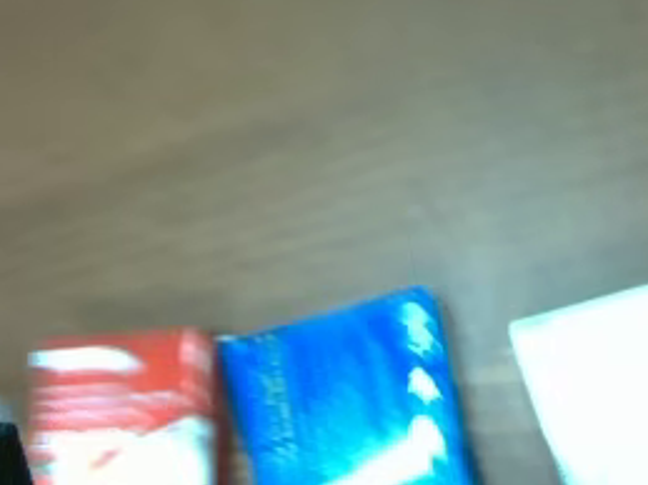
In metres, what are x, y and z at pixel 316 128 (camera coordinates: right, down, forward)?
(-0.003, -0.051, 0.363)

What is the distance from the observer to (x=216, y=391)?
33.2 centimetres

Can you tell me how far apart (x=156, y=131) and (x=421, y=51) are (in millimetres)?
129

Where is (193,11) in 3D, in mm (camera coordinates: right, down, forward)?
(-63, -113, 394)

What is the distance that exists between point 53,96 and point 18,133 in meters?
0.025

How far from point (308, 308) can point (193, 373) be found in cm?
5.4

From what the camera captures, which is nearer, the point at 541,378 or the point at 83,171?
the point at 541,378

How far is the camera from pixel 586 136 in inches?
12.96

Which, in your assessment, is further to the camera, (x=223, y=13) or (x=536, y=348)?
(x=223, y=13)

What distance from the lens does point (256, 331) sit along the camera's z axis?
35.1 cm

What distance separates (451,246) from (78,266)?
170 mm

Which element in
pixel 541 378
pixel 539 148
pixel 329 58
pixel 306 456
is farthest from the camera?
pixel 329 58

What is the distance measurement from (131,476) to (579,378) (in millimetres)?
171

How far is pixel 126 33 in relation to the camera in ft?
1.318

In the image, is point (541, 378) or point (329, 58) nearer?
point (541, 378)

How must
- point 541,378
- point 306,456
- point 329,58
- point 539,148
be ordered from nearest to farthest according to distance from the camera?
1. point 541,378
2. point 306,456
3. point 539,148
4. point 329,58

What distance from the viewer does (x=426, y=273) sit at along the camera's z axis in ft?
1.103

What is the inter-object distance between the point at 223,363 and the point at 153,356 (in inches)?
1.07

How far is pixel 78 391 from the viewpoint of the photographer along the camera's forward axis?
0.335 m

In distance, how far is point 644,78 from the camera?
32.7 centimetres

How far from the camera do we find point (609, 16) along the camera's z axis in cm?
33.7

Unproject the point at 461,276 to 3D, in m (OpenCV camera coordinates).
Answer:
(0.057, 0.013, 0.332)

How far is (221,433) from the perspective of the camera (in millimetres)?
334
